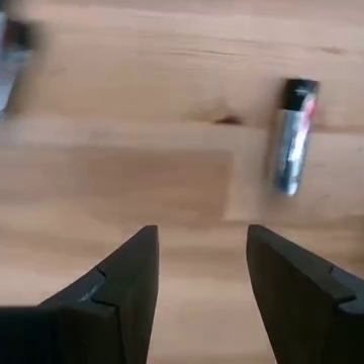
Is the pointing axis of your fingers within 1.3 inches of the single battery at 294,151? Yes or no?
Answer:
No.
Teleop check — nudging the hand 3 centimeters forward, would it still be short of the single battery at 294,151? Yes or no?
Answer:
Yes.
